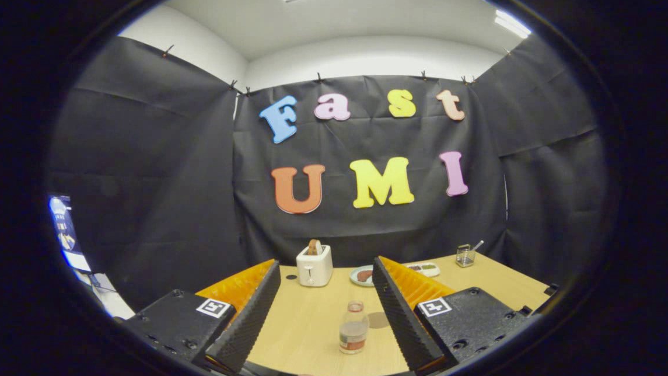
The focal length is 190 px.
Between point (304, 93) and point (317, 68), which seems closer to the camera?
point (304, 93)

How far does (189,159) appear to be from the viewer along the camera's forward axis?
0.760 meters

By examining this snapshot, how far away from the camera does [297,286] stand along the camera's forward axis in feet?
2.297

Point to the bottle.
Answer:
(353, 327)

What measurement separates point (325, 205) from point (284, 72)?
167.1 centimetres

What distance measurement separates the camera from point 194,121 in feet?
2.574

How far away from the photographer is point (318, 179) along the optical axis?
1.070 metres

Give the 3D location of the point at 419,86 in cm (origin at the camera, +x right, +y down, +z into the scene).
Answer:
(65.7, -86.8, 110.9)

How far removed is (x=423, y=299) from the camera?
77 millimetres

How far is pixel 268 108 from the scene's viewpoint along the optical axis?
1.182 meters

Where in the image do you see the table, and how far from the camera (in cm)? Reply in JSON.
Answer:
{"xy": [308, 320], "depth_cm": 43.4}

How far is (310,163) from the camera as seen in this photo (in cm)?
109.1

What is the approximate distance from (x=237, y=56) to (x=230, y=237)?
2337 millimetres

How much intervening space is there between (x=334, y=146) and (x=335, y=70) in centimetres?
102.7

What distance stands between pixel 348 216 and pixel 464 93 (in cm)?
142.1

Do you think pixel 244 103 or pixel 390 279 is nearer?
pixel 390 279

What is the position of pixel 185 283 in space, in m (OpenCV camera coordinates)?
(-0.717, 0.548, 0.566)

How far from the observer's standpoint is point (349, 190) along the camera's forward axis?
104.5 centimetres

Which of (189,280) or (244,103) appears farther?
(244,103)
